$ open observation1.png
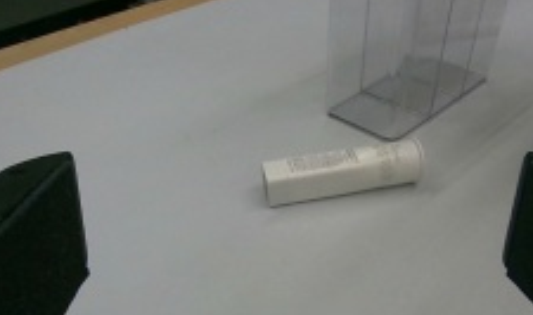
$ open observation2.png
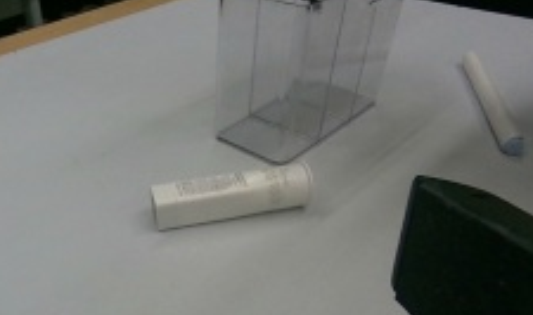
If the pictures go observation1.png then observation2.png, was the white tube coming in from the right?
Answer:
yes
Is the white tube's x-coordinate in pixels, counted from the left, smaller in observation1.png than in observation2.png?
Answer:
no
